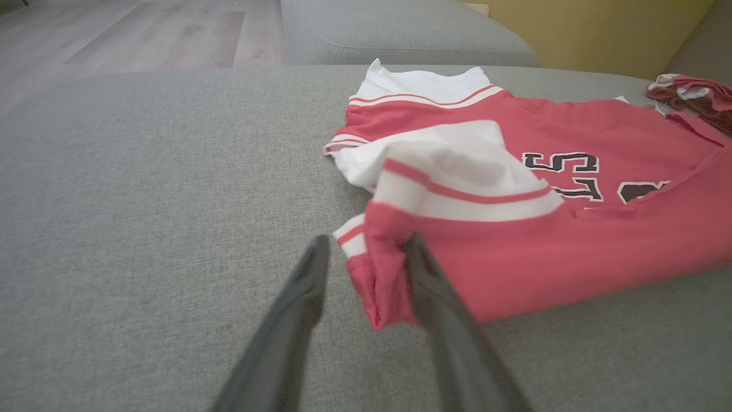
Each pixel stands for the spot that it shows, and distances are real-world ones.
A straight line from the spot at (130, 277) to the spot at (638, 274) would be 264 millimetres long.
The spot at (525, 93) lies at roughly 331 millimetres from the camera.
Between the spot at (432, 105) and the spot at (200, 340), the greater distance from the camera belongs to the spot at (432, 105).
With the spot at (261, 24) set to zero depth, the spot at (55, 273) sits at -1540 millimetres.
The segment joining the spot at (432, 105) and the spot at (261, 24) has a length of 1914 millimetres.
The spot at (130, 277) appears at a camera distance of 136 millimetres.
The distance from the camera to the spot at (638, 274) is 144 millimetres.
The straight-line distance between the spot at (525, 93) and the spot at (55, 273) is 440 millimetres.
